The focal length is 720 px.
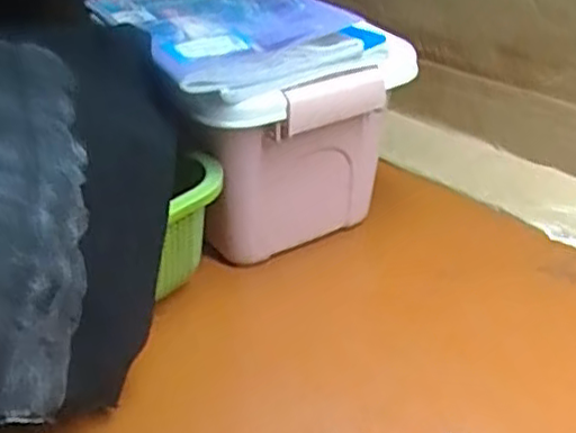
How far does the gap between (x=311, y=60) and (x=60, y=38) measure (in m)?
0.197

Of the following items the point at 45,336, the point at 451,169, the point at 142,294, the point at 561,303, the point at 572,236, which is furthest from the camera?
the point at 451,169

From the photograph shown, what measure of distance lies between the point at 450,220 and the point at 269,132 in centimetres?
22.3

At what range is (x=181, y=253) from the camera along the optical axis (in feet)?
1.748

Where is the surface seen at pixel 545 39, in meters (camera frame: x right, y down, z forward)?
(0.217, -0.149, 0.617)

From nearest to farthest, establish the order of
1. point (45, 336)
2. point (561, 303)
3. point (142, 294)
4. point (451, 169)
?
point (45, 336) < point (142, 294) < point (561, 303) < point (451, 169)

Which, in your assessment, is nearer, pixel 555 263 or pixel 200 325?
pixel 200 325

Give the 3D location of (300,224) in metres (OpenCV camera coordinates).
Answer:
(0.011, 0.007, 0.622)

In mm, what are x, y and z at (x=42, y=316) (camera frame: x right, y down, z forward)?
(-134, 55, 390)

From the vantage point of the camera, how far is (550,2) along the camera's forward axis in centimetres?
57.5

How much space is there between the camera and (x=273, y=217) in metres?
0.600

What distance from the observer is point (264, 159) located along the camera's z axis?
537 millimetres

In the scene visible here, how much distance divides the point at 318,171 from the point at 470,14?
18.5 cm

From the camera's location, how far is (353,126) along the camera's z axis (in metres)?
0.569

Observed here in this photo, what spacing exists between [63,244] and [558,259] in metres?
0.405

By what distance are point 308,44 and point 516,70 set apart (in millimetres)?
240

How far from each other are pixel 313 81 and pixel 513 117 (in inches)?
11.00

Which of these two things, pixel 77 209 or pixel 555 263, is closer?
pixel 77 209

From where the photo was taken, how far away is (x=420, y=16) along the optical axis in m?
0.647

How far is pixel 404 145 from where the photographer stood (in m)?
0.729

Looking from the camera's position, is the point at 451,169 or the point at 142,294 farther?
the point at 451,169

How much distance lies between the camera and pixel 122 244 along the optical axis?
1.522 ft

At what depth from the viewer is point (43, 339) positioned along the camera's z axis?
39.0 cm
